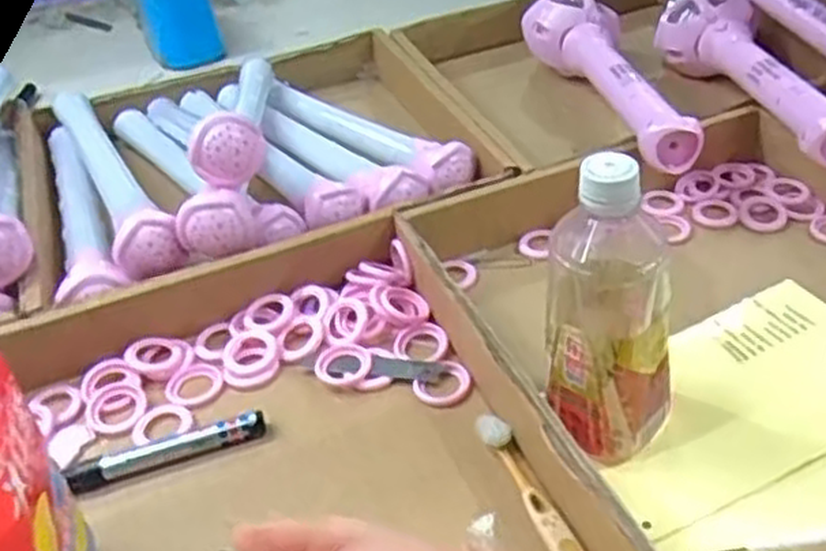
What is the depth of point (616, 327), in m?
0.455
